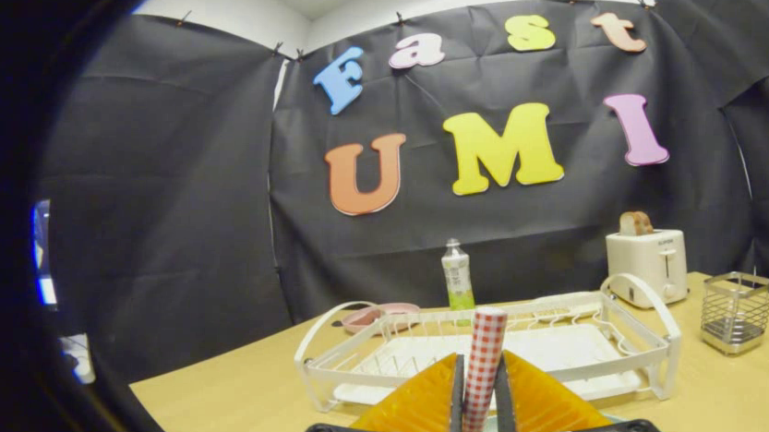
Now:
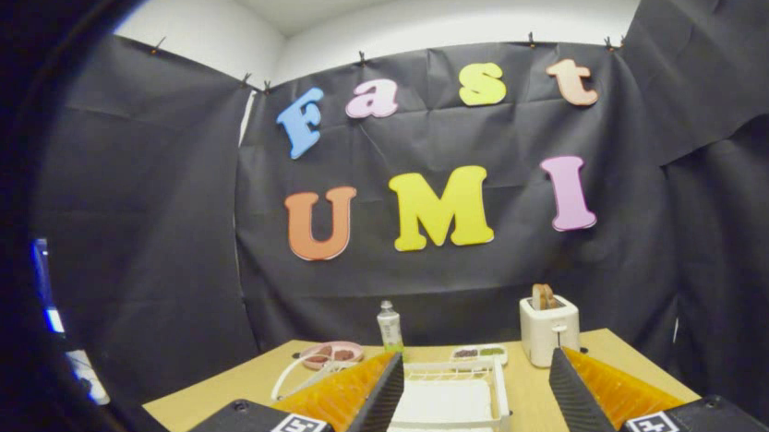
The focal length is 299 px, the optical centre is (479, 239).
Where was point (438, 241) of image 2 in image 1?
[502, 181]
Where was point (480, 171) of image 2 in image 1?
[542, 107]
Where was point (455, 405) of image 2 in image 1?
[571, 357]
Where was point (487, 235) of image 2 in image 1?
[557, 173]
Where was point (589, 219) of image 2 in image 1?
[662, 154]
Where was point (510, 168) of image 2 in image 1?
[571, 106]
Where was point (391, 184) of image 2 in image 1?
[446, 125]
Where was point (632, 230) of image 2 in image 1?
[703, 171]
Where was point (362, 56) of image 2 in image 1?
[399, 17]
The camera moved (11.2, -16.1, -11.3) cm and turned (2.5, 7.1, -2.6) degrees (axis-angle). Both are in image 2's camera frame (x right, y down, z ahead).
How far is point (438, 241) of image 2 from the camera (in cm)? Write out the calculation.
In image 1: (502, 181)
Lens distortion: too large to triangulate
Depth by eye ≈ 97.8 cm
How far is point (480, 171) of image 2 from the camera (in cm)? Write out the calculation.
In image 1: (542, 107)
Lens distortion: too large to triangulate
Depth by eye ≈ 99.8 cm
